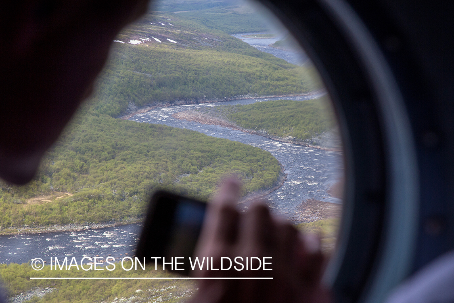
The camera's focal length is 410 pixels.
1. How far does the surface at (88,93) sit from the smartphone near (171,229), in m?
0.129 m
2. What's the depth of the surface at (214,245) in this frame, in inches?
11.9 in
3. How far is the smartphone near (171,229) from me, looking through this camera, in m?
0.343 m
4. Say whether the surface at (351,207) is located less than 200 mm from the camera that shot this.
nope
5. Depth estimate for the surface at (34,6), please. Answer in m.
0.295 m
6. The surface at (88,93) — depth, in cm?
31.0 cm
